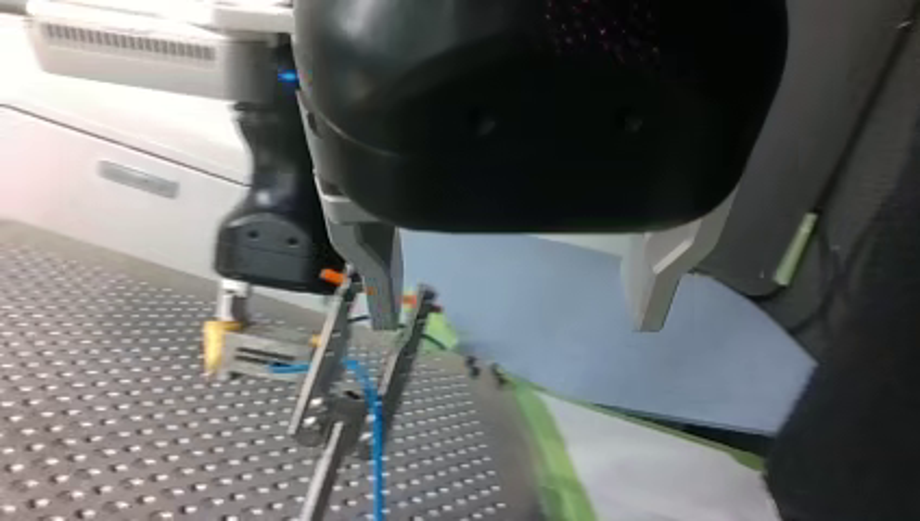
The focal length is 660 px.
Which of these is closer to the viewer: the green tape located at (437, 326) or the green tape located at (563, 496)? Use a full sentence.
From the camera's viewpoint, the closer of the green tape located at (437, 326) and the green tape located at (563, 496) is the green tape located at (563, 496).
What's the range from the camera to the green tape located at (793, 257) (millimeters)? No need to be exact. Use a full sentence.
The z-distance from the camera to the green tape located at (793, 257) is 1104 millimeters.
